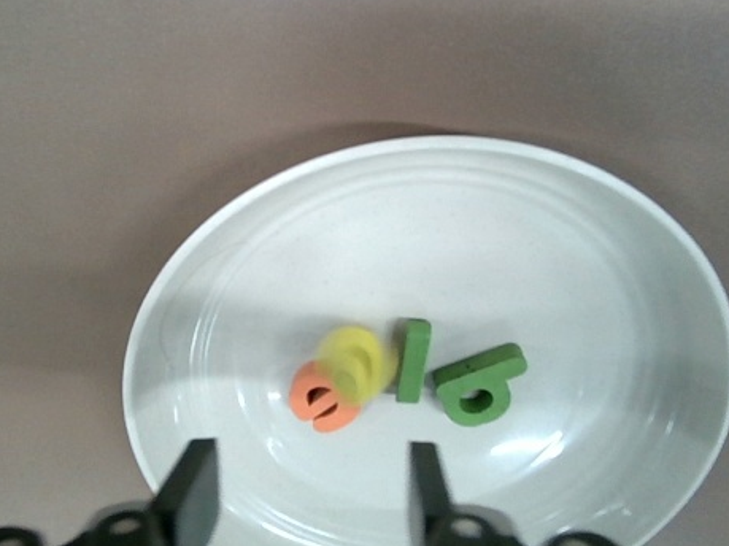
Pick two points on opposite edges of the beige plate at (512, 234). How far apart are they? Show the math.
Real span ≈ 19.2 cm
Edges: (132, 447), (722, 287)
Apparent span = √((722 − 132)² + (447 − 287)²) = 611 px
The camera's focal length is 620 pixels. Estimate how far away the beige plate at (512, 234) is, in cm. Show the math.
Distance = focal length × real span / apparent span = 620 × 19.2 / 611 = 19.5 cm
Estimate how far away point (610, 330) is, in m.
0.208
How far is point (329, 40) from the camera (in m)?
0.173
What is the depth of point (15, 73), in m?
0.177
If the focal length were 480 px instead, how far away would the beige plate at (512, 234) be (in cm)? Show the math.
Distance = focal length × real span / apparent span = 480 × 19.2 / 611 = 15.1 cm
